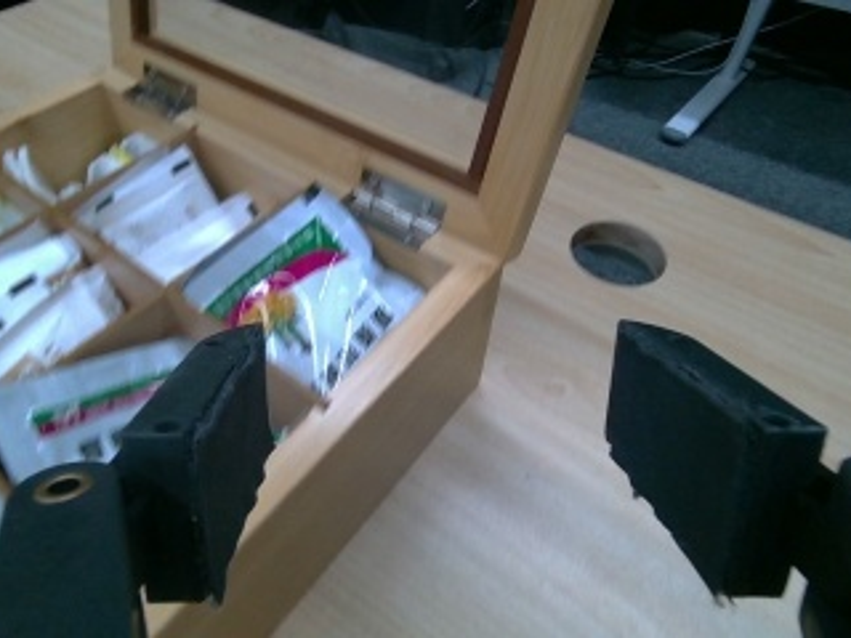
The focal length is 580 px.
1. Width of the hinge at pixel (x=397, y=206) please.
approx. 1.9 centimetres
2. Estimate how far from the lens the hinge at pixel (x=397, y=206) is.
approx. 21.6 centimetres
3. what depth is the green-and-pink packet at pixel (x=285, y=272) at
approx. 21.1 centimetres
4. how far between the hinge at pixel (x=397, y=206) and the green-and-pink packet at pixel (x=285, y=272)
approx. 4.8 centimetres
